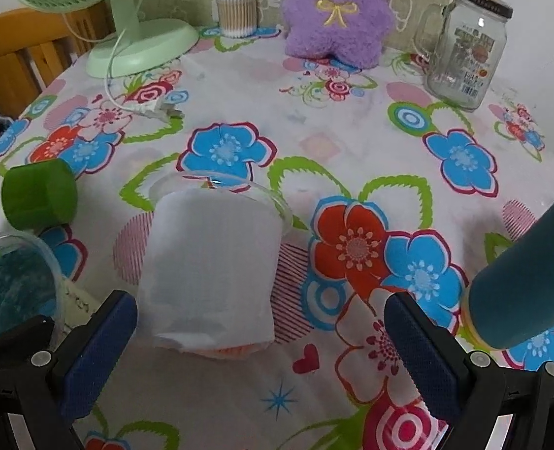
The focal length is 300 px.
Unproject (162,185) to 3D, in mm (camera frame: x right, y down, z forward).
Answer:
(-86, -29, 214)

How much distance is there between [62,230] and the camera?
18.9 cm

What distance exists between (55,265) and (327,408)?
14.8 centimetres

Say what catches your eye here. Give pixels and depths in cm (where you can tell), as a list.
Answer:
- teal cup [549, 271]
- white-wrapped cup [213, 271]: 11.6 cm

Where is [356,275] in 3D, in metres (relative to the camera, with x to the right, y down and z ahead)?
(0.049, 0.031, 0.179)

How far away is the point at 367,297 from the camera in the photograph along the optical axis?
171 mm

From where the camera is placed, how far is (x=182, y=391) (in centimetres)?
13.8

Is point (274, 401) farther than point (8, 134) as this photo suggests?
No

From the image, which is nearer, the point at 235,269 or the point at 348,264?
the point at 235,269

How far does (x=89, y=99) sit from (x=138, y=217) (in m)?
0.21

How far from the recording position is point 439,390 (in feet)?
0.23

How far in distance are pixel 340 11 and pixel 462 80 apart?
0.15 m

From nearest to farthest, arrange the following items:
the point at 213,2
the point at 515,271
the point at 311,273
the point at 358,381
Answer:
the point at 515,271 → the point at 358,381 → the point at 311,273 → the point at 213,2

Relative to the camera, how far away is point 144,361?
14.6cm

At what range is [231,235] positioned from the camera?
12.3 cm

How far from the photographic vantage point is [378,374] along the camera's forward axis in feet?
0.48

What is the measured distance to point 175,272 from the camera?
11.4 cm

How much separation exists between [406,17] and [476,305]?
393 millimetres
